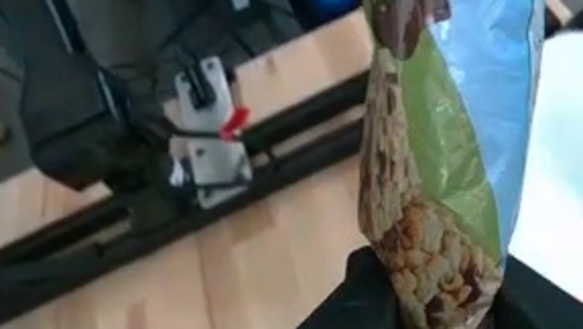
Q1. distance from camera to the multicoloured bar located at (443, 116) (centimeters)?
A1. Maybe 8.4cm.

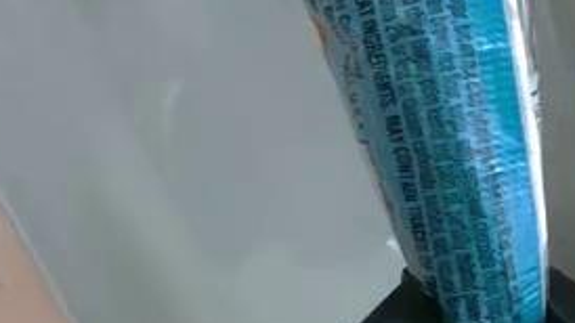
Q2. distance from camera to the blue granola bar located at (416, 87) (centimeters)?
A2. Maybe 7.9cm.

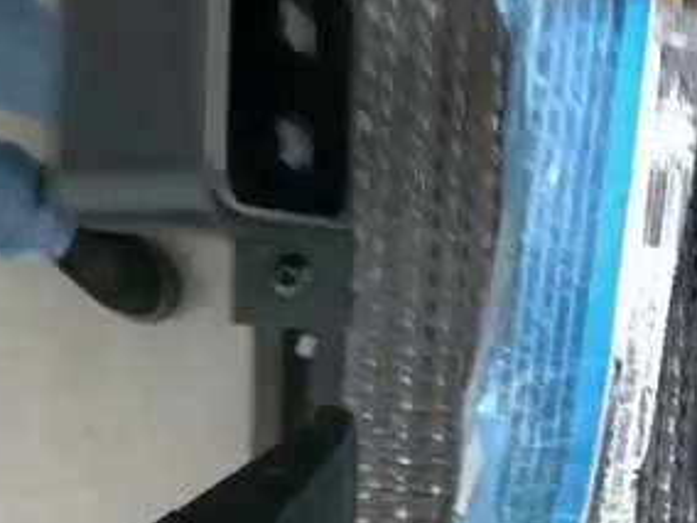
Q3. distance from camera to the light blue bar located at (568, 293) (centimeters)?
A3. Maybe 12.1cm.

